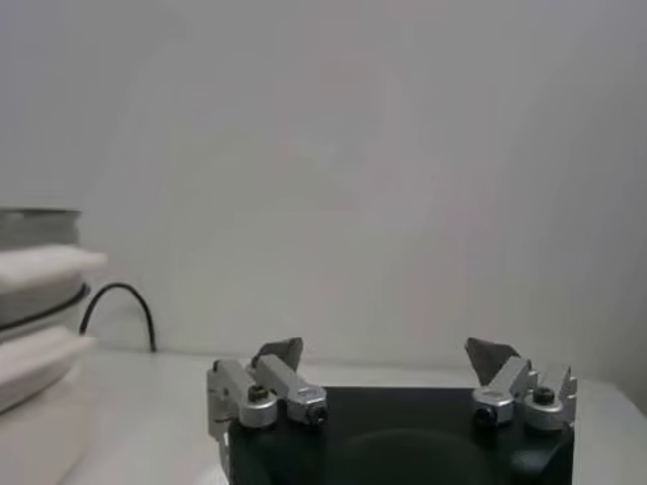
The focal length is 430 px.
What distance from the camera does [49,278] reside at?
305 millimetres

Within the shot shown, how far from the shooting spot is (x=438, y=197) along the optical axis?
1.741 feet

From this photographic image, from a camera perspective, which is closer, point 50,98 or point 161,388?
point 161,388

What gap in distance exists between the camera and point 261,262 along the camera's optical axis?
603 mm

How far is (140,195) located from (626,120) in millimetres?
640

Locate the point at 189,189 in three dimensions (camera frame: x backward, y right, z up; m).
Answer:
(-0.620, -0.185, 0.074)

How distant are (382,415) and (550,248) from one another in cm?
44.6

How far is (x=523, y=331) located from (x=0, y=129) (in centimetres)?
79.9

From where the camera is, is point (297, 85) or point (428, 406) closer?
point (428, 406)

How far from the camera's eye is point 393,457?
123 millimetres

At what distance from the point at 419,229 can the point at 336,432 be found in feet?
1.406

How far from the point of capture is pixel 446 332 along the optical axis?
1.810 feet

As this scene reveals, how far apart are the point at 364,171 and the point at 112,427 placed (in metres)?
0.397

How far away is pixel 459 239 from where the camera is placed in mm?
531

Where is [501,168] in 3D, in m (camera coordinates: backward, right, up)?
(-0.507, 0.217, 0.091)

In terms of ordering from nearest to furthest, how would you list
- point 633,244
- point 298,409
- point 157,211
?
1. point 298,409
2. point 633,244
3. point 157,211

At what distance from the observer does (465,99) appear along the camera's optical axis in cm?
50.6

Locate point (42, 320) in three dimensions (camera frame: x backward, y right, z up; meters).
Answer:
(-0.331, -0.202, -0.057)

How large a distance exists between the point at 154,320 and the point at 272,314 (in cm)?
18.3

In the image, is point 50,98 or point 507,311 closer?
point 507,311

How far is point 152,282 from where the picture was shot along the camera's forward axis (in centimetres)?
65.1

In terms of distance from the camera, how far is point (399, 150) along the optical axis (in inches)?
21.05

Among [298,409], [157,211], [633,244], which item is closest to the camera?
[298,409]
